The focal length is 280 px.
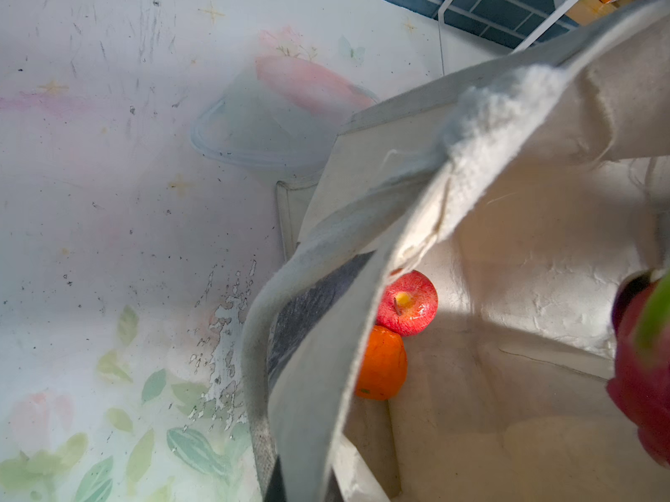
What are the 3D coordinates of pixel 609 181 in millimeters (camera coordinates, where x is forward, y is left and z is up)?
(221, -186, 44)

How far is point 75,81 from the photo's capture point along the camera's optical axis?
247mm

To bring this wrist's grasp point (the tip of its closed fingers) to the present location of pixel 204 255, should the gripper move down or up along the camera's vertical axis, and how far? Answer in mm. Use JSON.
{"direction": "up", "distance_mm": 51}

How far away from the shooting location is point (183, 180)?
27.0 centimetres

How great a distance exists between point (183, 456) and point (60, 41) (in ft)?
1.23

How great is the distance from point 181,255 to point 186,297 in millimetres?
37

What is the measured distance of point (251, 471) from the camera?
0.23m

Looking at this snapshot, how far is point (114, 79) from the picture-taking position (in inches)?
10.39

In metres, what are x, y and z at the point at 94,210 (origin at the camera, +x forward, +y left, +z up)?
(0.227, 0.213, 0.034)

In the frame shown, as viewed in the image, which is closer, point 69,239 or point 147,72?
point 69,239

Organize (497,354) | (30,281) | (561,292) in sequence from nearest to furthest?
(30,281) → (561,292) → (497,354)

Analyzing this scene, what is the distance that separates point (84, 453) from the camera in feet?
0.60

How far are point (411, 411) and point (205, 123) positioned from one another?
35.0cm

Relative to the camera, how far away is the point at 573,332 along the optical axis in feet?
0.86

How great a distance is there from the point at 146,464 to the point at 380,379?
0.20 metres

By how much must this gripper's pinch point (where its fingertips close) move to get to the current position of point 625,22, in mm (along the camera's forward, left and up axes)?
(-18, -74, 102)

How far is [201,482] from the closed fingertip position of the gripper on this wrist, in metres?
0.20

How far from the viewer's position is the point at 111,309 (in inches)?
8.41

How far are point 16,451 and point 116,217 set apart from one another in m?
0.18

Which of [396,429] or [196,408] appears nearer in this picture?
[196,408]

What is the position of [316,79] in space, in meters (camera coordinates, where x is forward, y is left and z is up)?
(0.390, 0.028, 0.214)

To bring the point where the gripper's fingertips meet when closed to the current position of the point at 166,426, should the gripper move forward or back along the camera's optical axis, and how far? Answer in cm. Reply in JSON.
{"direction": "forward", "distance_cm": 12.1}

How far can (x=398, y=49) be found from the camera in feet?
1.61

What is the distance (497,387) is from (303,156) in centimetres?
30.5

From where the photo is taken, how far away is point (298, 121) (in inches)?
14.06

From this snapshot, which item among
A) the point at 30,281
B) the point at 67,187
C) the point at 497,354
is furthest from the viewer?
the point at 497,354

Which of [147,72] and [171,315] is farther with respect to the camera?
[147,72]
